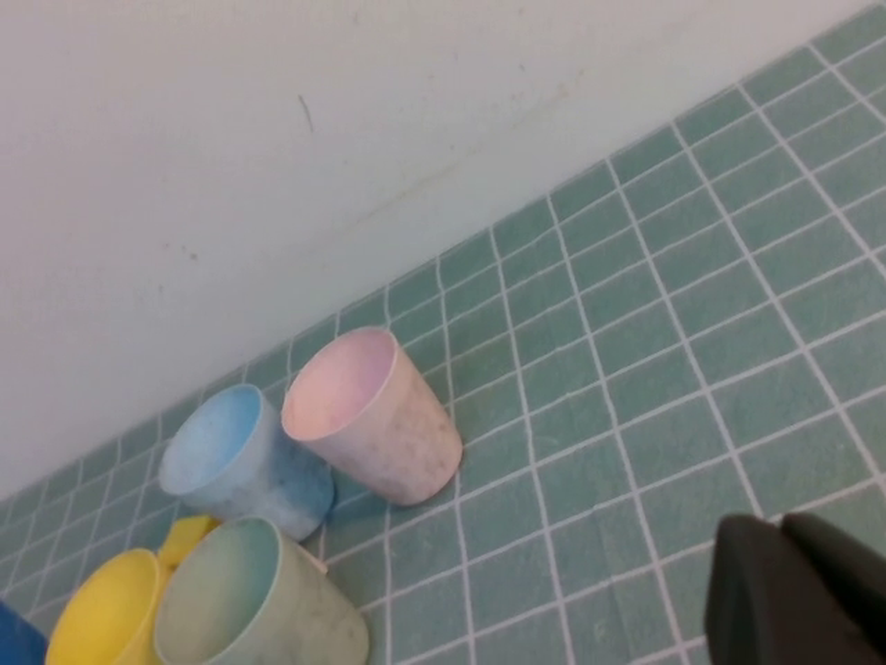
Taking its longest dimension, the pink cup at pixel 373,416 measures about ten centimetres.
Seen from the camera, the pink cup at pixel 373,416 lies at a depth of forty-one centimetres.
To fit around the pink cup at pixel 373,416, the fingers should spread seven centimetres.
